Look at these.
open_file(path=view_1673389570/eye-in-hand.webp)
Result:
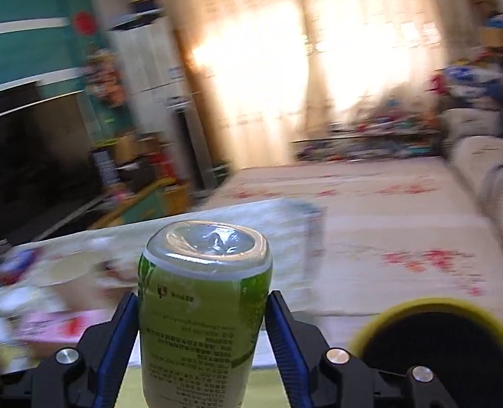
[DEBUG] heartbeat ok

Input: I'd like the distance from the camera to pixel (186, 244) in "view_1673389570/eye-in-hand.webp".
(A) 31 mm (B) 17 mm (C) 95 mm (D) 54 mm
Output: (C)
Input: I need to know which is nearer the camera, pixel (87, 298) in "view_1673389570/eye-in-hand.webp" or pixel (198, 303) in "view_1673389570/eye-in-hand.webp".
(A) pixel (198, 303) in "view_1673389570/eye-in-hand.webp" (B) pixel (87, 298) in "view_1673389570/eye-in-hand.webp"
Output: (A)
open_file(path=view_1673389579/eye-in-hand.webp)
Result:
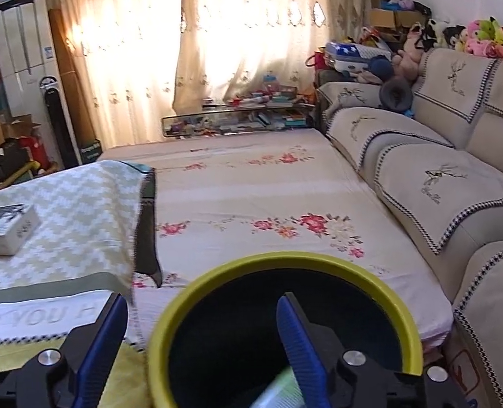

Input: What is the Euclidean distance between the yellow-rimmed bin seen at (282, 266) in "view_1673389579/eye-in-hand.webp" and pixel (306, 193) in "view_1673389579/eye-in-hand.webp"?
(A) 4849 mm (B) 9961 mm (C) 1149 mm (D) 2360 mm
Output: (C)
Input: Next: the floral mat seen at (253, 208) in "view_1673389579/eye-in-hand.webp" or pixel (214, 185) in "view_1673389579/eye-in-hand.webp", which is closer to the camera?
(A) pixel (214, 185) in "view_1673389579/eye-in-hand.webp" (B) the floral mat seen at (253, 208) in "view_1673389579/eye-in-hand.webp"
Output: (B)
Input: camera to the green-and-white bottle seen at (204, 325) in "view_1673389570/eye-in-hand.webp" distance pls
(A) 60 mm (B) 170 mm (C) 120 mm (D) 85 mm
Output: (D)
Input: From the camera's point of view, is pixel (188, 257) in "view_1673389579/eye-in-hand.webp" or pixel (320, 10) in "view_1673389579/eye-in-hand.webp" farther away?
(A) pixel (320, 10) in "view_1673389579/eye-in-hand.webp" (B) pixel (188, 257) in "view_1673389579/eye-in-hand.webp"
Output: (A)
